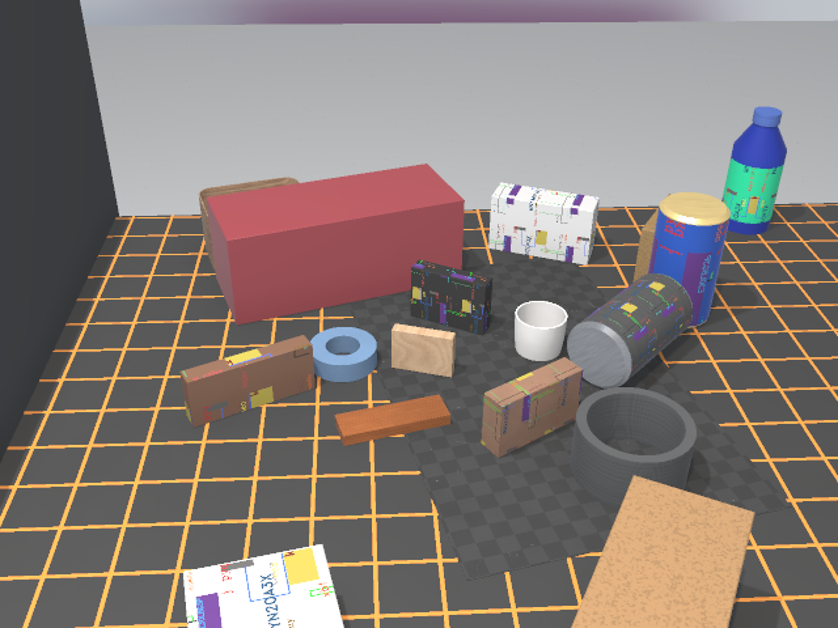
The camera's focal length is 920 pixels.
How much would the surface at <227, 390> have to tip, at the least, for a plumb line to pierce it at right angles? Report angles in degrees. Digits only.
90
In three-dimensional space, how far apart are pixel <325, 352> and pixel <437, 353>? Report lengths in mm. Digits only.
103
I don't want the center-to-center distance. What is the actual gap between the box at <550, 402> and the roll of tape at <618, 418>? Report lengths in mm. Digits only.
23
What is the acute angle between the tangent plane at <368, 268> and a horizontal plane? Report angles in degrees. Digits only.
90
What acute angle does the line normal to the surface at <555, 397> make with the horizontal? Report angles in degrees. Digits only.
0
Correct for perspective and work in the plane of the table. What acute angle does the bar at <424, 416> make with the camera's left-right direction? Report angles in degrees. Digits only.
18
